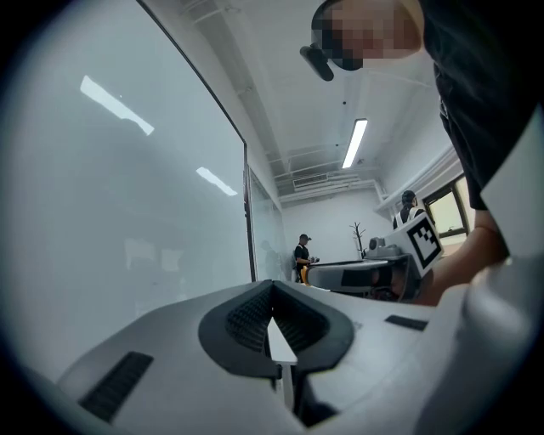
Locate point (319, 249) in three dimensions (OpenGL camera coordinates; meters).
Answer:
(1.279, -0.845, -3.232)

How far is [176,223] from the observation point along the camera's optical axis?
161 millimetres

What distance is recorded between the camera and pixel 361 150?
2572mm

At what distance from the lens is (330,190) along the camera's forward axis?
3.384 meters

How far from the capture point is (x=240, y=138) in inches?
18.02

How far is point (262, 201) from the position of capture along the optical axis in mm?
2160

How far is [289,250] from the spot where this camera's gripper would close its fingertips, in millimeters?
3461

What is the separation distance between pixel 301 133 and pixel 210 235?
2818 millimetres

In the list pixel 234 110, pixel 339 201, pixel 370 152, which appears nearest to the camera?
pixel 234 110

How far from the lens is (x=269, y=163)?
3022 millimetres

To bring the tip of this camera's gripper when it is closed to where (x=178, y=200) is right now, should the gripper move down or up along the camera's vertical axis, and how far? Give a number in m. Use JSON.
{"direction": "up", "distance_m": 0.079}

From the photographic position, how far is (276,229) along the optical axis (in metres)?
2.721

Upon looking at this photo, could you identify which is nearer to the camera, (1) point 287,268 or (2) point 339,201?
(1) point 287,268

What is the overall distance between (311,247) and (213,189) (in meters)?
3.385

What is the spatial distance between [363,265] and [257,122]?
269.2cm

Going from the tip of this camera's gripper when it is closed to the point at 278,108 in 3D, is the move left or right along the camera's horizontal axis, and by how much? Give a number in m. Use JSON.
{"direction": "right", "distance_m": 0.117}

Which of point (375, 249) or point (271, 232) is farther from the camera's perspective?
point (271, 232)

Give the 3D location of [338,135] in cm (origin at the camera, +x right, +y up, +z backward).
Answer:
(147.1, 179.1, -231.8)

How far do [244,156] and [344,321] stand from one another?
524 mm

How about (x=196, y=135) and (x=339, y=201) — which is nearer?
(x=196, y=135)

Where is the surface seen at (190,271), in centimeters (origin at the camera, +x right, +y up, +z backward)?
(-12.0, -8.1, -16.6)

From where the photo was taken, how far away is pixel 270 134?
2349mm

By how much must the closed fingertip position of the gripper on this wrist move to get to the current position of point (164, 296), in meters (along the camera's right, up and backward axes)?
(-0.139, -0.043, -0.006)

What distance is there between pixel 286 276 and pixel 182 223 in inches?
111.22

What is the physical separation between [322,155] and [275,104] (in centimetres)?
172.9

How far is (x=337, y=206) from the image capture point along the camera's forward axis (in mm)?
3461

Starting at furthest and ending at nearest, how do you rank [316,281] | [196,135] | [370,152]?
[370,152] → [196,135] → [316,281]
